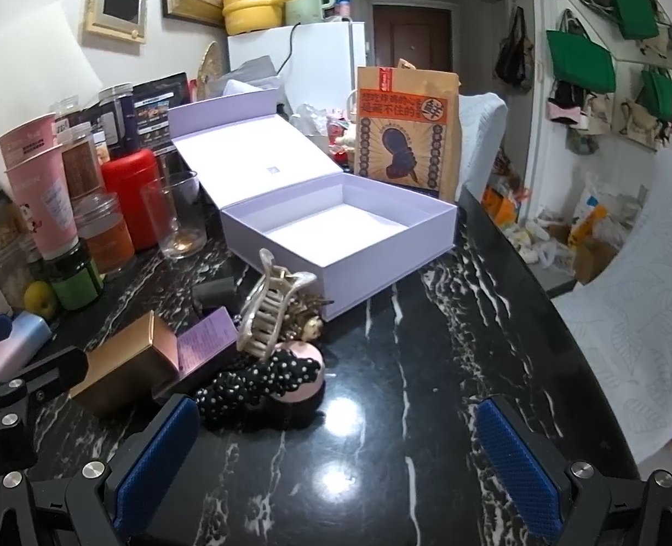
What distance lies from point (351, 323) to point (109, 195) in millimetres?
384

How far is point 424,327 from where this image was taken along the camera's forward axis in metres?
0.30

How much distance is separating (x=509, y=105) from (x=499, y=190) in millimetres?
797

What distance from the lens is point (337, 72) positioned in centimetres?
108.3

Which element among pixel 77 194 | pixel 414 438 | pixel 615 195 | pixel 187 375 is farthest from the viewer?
pixel 615 195

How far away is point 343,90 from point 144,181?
0.92m

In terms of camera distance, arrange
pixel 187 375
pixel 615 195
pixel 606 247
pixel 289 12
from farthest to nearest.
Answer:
pixel 615 195
pixel 606 247
pixel 289 12
pixel 187 375

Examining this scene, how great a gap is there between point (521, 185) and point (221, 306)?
2.21 meters

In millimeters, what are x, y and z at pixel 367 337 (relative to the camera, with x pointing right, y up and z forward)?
(28, -58, 299)

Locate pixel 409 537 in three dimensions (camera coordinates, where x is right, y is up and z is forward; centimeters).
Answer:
(4.3, -15.2, 14.8)

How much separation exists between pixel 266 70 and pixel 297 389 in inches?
30.92

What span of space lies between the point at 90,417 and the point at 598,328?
924 mm

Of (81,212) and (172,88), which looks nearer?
(81,212)

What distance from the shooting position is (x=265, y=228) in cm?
49.0

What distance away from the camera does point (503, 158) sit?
2.19m

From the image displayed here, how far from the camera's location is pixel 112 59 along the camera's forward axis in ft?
1.81

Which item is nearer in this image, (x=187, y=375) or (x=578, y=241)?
(x=187, y=375)

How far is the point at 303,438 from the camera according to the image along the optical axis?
0.21 meters

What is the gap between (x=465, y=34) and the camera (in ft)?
9.10

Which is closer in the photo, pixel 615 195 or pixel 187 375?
pixel 187 375

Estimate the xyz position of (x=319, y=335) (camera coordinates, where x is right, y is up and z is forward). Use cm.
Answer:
(-1.4, -5.2, 27.6)

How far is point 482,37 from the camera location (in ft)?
7.84

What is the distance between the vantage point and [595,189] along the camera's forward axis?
161.6 cm
